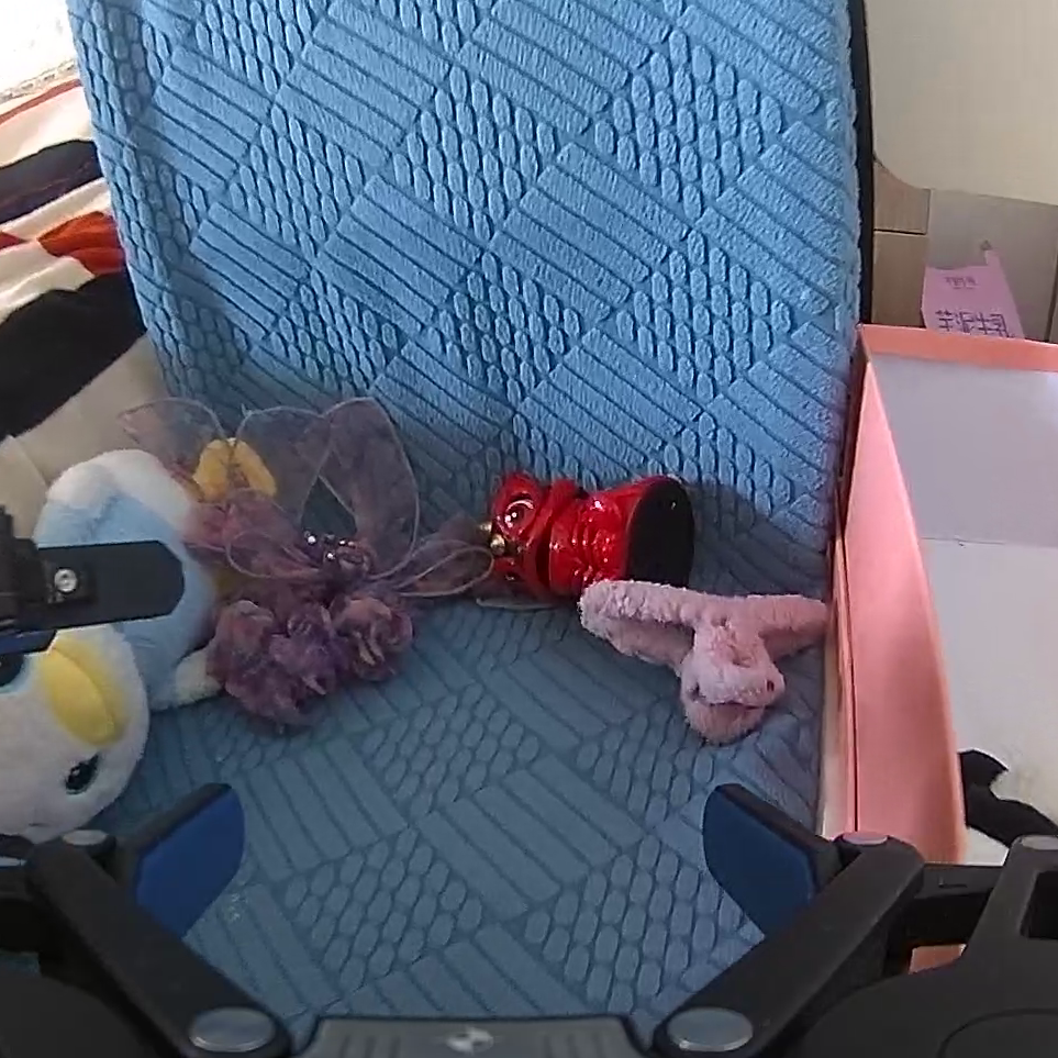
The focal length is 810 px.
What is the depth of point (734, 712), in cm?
29.0
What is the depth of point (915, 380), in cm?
30.0
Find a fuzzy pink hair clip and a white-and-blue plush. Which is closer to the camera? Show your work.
Fuzzy pink hair clip: pixel (725, 647), depth ~ 28.9 cm
White-and-blue plush: pixel (23, 746), depth ~ 25.2 cm
Depths: 25.2 < 28.9
Answer: white-and-blue plush
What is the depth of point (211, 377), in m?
0.390
